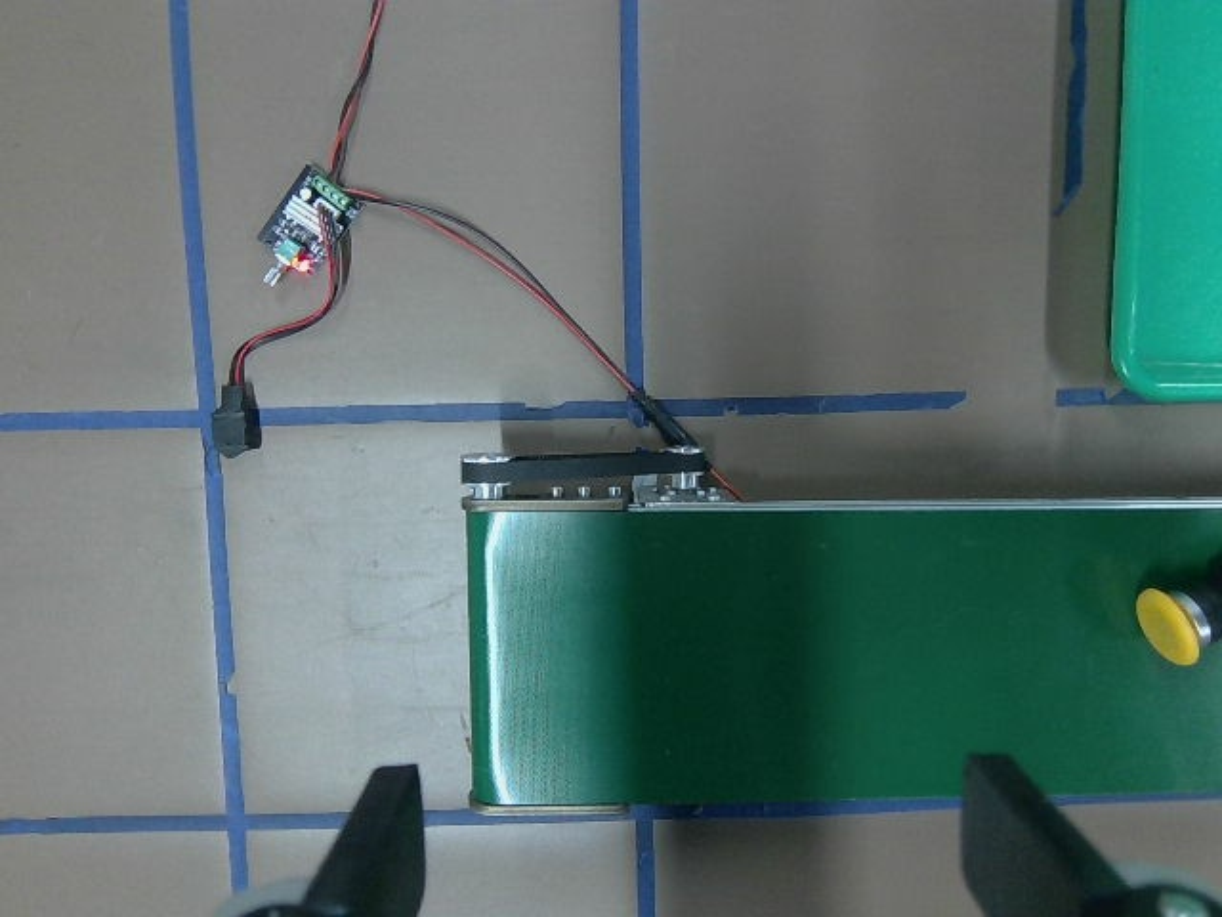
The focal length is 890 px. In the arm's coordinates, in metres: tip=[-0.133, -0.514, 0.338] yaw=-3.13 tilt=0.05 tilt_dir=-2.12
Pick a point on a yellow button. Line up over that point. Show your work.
Yellow button: pixel (1169, 629)
Going straight down, the gripper lands at: (631, 540)
Offset right in the picture ≈ 0.258 m
Offset up in the picture ≈ -0.046 m
Picture right, in the arm's axes = (cos(yaw), sin(yaw)) = (cos(-3.13), sin(-3.13)) = (-1.000, -0.012)
Picture up, in the arm's axes = (-sin(yaw), cos(yaw)) = (0.012, -1.000)
Move = offset right * picture right + offset up * picture up = 0.258 * (-1.000, -0.012) + (-0.046) * (0.012, -1.000) = (-0.259, 0.043) m
Target = tip + move = (-0.133, -0.514) + (-0.259, 0.043) = (-0.392, -0.471) m
Distance to move = sqrt((-0.259)^2 + 0.043^2) = 0.263 m
Lined up before moving (within 0.02 m)? 0.263 >= 0.02, so no
